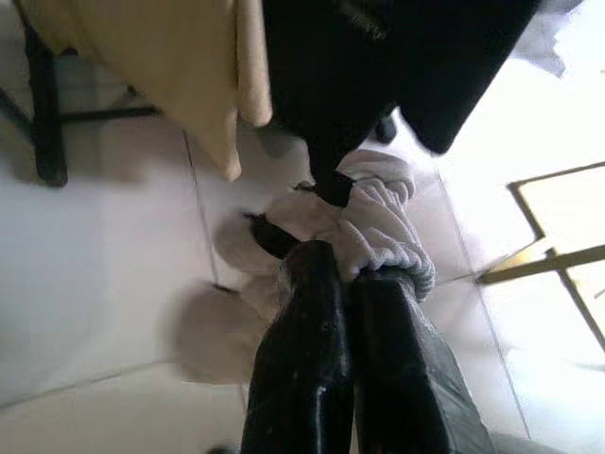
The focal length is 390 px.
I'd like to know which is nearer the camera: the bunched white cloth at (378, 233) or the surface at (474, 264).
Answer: The bunched white cloth at (378, 233).
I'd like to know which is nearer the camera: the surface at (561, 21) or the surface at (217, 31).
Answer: The surface at (217, 31).
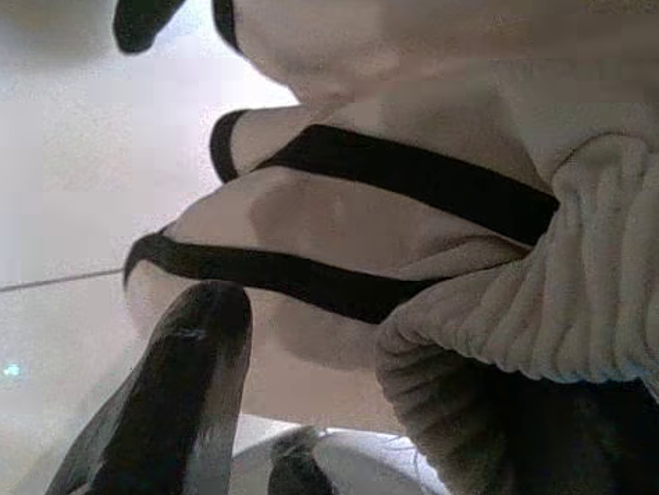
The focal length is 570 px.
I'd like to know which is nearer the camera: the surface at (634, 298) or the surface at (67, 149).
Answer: The surface at (634, 298).
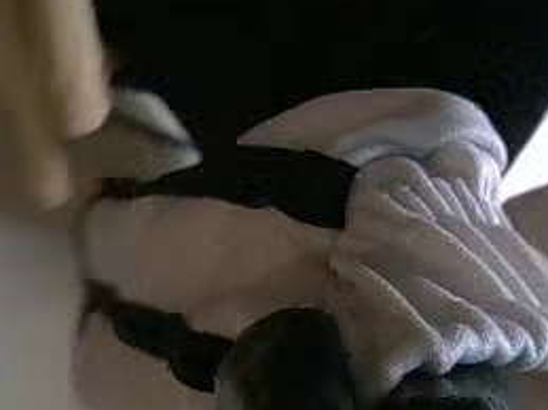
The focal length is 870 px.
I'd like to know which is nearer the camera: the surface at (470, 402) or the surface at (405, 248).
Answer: The surface at (470, 402).
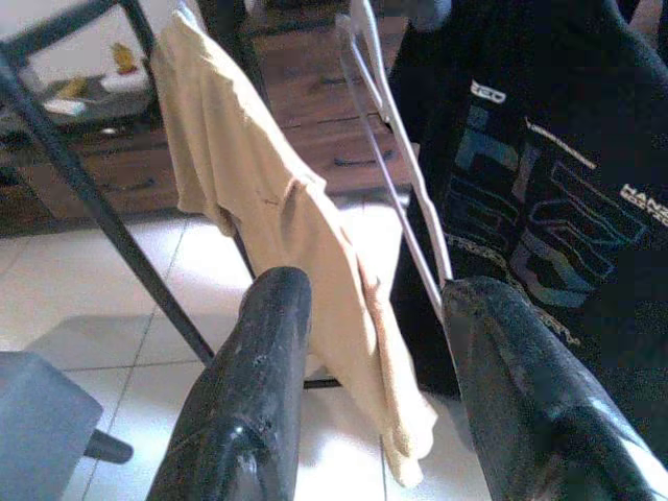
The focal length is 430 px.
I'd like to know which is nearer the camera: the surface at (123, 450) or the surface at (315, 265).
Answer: The surface at (315, 265).
